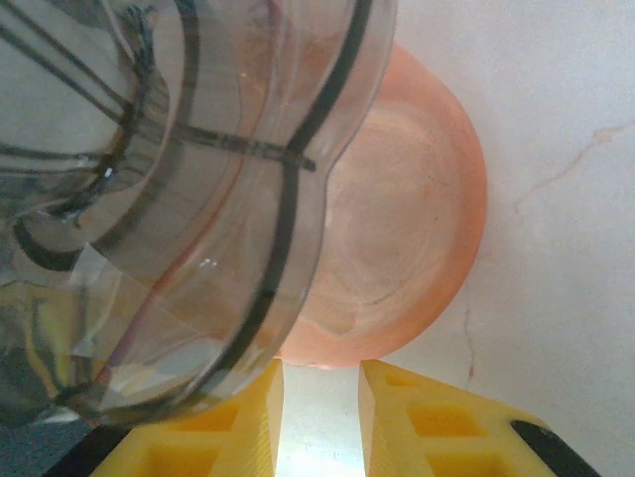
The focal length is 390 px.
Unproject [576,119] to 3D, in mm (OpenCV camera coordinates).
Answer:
(74, -34, 109)

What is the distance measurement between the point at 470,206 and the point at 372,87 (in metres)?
0.055

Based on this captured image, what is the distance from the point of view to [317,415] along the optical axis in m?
0.136

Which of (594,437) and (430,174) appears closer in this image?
(594,437)

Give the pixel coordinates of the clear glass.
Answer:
(149, 199)

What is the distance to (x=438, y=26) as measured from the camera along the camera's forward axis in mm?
132

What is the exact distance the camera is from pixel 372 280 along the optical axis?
13.2cm

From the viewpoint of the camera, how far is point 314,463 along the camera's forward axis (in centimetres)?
13.5

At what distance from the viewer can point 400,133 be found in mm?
132

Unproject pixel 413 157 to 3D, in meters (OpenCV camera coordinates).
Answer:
(0.033, -0.027, 0.130)

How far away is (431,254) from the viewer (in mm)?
124

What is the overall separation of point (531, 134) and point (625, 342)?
0.201 ft

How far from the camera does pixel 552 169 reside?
0.111m

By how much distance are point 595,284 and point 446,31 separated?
0.092 meters

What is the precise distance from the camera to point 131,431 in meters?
0.061

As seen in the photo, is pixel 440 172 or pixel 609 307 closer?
pixel 609 307

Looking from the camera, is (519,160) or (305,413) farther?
(305,413)

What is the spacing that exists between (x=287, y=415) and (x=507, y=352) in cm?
7.9
